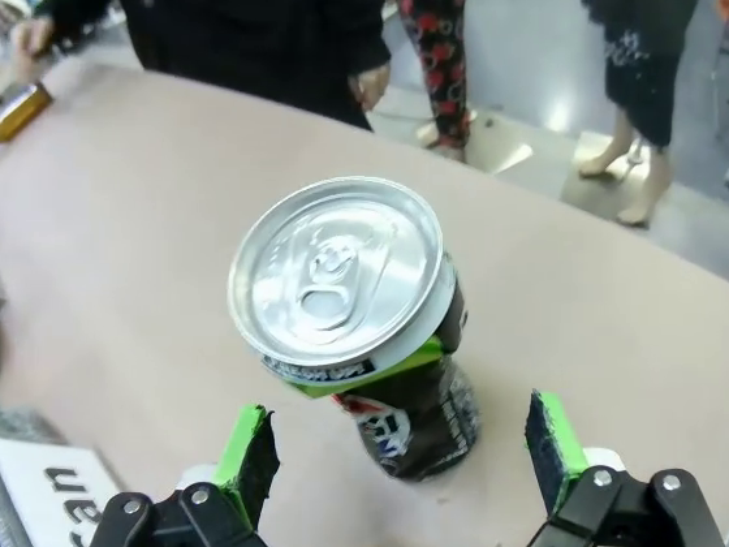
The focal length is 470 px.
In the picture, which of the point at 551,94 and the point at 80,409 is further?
the point at 551,94

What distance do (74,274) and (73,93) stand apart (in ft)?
1.528

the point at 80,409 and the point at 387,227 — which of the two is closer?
the point at 387,227

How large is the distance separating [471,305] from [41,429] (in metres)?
0.280

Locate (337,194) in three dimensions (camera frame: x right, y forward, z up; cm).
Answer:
(-0.7, 12.7, 2.1)

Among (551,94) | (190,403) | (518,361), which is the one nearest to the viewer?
(518,361)

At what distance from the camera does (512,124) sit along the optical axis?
62.60 inches

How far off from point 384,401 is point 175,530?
2.84 inches

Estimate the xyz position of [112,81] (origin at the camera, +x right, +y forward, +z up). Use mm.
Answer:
(-376, 593, 285)

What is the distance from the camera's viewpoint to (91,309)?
320mm

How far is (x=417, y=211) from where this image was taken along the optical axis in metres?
0.118

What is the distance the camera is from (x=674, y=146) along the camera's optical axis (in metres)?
1.354

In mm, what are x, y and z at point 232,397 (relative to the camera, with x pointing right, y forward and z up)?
(-73, 248, -68)

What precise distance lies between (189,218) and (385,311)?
28.4 centimetres

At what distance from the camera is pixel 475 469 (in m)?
0.196

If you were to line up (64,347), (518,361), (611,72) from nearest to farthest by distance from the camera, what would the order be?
(518,361) < (64,347) < (611,72)

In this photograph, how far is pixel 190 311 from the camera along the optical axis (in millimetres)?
292

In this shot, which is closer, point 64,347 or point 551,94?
point 64,347

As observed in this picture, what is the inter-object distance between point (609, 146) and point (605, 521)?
148.0 centimetres

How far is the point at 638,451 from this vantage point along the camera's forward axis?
0.583 ft

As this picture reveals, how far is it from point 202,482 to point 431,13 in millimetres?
1196

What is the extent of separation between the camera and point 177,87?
0.498m

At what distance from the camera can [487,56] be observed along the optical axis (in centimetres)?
188.3
